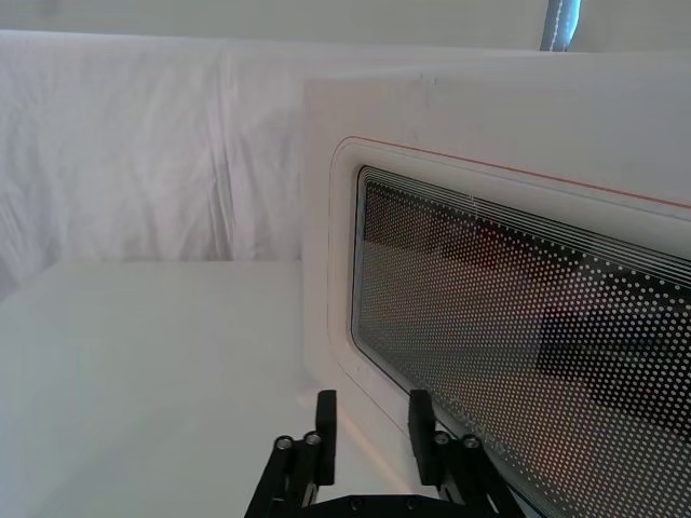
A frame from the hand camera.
Operator: Let me know the depth of the point at (598,290).
Robot: 15.2 centimeters
Operator: How far back from the lens is the point at (160,72)?
Robot: 58.4 centimeters
Operator: Taking depth into account, what's the distance between the point at (160,72) and the point at (167,276)?
Robot: 28.2 centimeters
Operator: Does the camera see the point at (327,223) at a greater distance than the point at (167,276)? Answer yes or no.
Robot: no
Operator: Using depth, how far is the point at (570,381) from the point at (54,473)?
Robot: 31.6 centimeters
Operator: Distance from camera: which is greater, the point at (54,473) or the point at (570,381)?
Robot: the point at (54,473)
